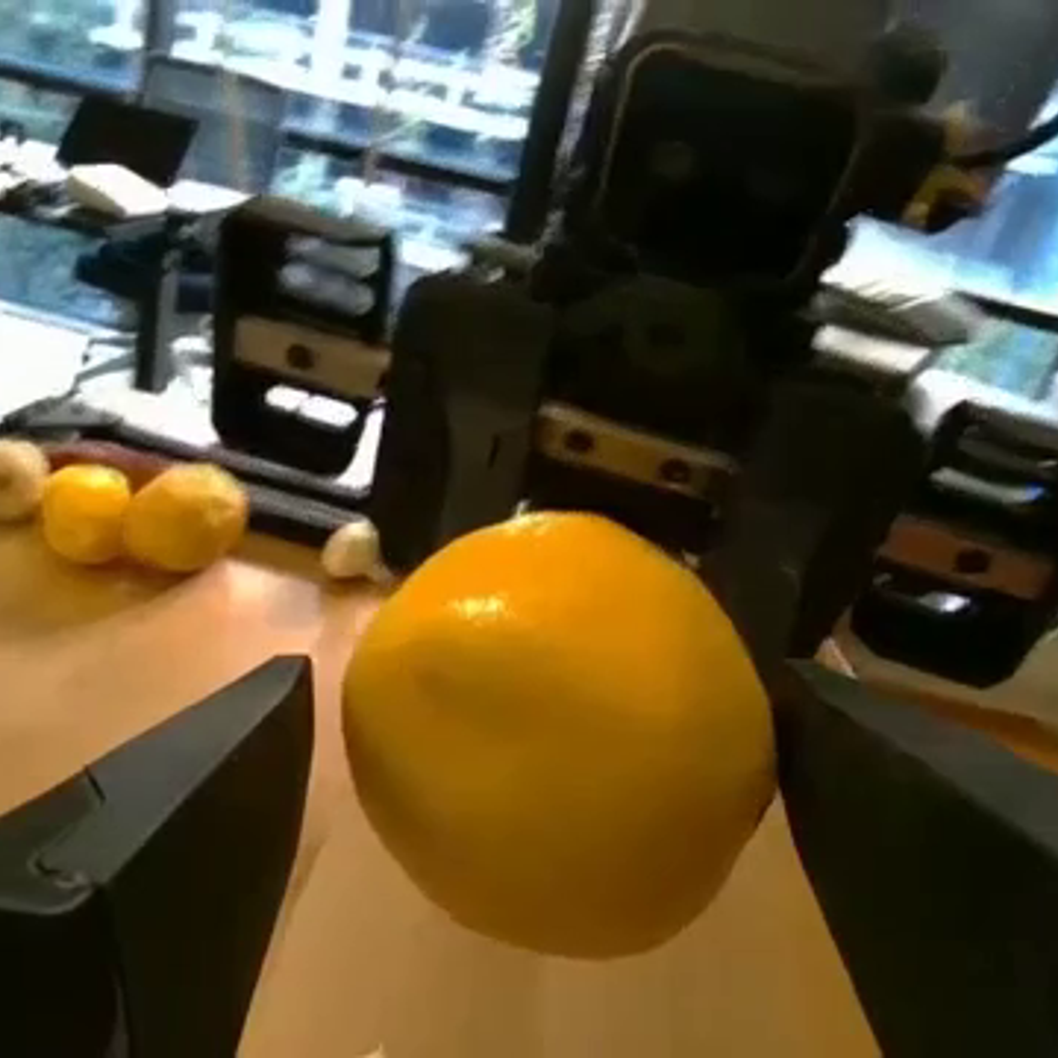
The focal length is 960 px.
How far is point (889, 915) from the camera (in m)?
0.08
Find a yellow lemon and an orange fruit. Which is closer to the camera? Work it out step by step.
Yellow lemon: at (186, 524), depth ≈ 52.8 cm
Orange fruit: at (556, 703), depth ≈ 9.5 cm
Compare the depths: 9.5 < 52.8
Closer: orange fruit
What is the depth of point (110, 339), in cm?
329.8
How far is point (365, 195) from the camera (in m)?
3.15
